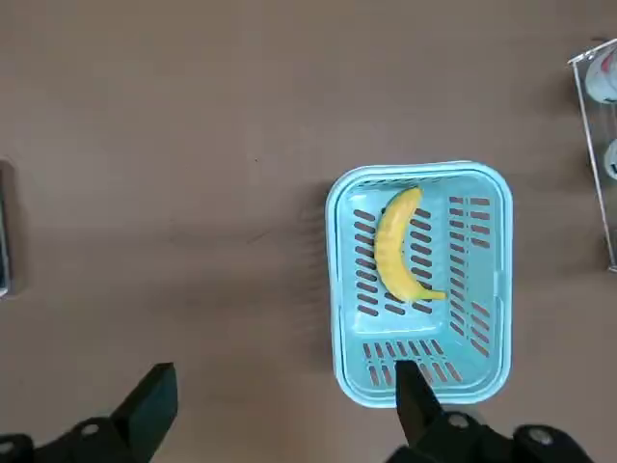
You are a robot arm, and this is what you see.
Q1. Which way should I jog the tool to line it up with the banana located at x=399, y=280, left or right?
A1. right

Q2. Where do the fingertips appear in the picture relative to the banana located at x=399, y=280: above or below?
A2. below

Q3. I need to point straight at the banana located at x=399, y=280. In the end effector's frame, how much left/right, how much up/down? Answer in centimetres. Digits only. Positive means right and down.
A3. +13.4, +5.4

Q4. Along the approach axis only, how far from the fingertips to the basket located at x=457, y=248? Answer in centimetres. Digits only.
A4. 35.6

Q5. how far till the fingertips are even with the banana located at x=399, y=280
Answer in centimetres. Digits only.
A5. 36.7

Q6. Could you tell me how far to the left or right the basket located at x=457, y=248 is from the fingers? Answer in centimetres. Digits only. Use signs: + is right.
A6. +20.9

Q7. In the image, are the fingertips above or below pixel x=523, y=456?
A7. above

